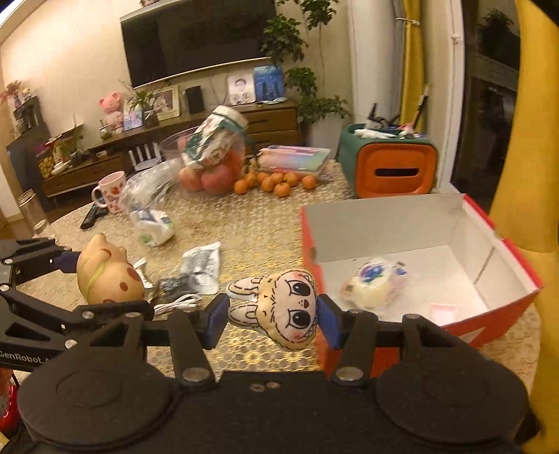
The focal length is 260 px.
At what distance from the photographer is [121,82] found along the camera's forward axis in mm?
1590

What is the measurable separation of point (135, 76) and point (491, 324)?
2.33 metres

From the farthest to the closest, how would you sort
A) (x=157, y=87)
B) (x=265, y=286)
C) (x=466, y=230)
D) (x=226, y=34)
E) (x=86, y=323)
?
(x=157, y=87) > (x=226, y=34) > (x=466, y=230) > (x=265, y=286) > (x=86, y=323)

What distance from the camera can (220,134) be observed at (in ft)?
1.84

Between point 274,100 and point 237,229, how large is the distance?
4.881ft

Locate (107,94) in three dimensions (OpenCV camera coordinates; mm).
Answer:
(-1434, -1236, 1630)

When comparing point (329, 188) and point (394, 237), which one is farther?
point (329, 188)

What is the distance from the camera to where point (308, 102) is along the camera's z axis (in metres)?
1.52

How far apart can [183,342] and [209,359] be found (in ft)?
0.84

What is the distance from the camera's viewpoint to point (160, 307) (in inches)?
13.56

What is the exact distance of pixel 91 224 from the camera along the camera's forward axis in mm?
596

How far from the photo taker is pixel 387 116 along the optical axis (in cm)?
140.7

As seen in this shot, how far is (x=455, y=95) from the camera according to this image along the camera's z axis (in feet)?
3.38

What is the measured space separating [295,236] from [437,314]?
0.28 metres

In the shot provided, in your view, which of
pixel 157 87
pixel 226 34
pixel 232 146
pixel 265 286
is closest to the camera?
pixel 265 286

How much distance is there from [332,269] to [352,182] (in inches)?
7.99

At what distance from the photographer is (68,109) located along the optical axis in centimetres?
163.4

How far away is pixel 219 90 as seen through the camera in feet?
5.71

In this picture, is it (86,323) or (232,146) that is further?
(232,146)

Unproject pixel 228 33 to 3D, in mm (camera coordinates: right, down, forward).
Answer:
(-327, -1440, 1384)

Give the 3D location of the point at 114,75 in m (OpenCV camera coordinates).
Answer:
(-1.329, -1.355, 1.535)

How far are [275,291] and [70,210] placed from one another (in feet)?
8.35
